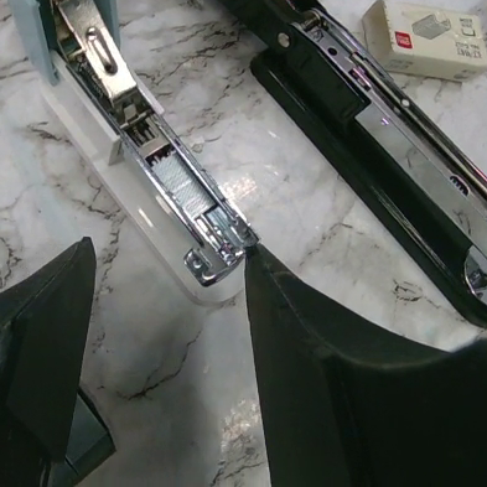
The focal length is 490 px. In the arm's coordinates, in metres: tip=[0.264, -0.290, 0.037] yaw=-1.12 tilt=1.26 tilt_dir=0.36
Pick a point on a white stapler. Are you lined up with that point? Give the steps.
White stapler: pixel (122, 198)
Spot straight below the gripper: (152, 273)
Gap right in the image ≈ -0.012 m
Gap up in the image ≈ 0.025 m
Image right, in the arm's axes = (cos(yaw), sin(yaw)) = (cos(-1.12), sin(-1.12)) = (0.436, -0.900)
Image up, in the arm's axes = (-sin(yaw), cos(yaw)) = (0.900, 0.436)
Move = gap right × image right + gap up × image up = -0.012 × (0.436, -0.900) + 0.025 × (0.900, 0.436) = (0.017, 0.022) m
New position = tip + move = (0.264, -0.290) + (0.017, 0.022) = (0.281, -0.268) m
Distance to move = √(0.017² + 0.022²) = 0.028 m
Lined up (within 0.02 m)? 0.028 ≥ 0.02, so no
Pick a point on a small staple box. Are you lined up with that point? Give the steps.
Small staple box: pixel (424, 37)
Spot straight below the gripper: (152, 273)
Gap right in the image ≈ 0.121 m
Gap up in the image ≈ 0.112 m
Image right, in the arm's axes = (cos(yaw), sin(yaw)) = (cos(-1.12), sin(-1.12)) = (0.436, -0.900)
Image up, in the arm's axes = (-sin(yaw), cos(yaw)) = (0.900, 0.436)
Move = gap right × image right + gap up × image up = 0.121 × (0.436, -0.900) + 0.112 × (0.900, 0.436) = (0.154, -0.060) m
New position = tip + move = (0.264, -0.290) + (0.154, -0.060) = (0.418, -0.350) m
Distance to move = √(0.154² + (-0.060)²) = 0.165 m
Lined up (within 0.02 m)? 0.165 ≥ 0.02, so no
